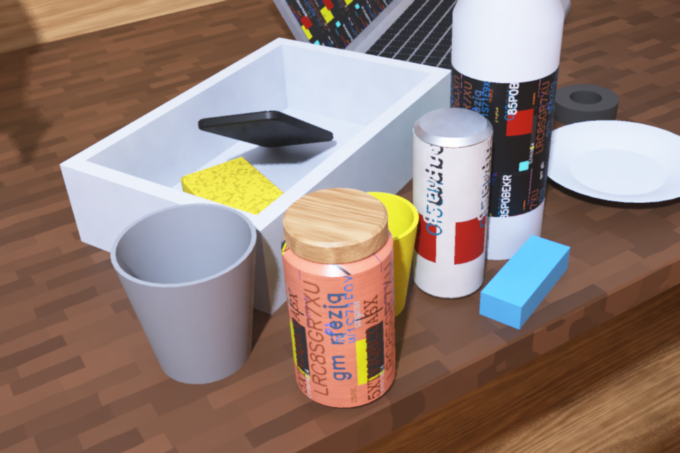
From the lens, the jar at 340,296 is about 0.45 meters away.
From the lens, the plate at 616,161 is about 0.74 meters away.
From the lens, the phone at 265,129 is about 0.68 meters away.
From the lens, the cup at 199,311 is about 0.49 meters away.
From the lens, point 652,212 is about 0.68 meters away.
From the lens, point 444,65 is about 0.92 meters away.
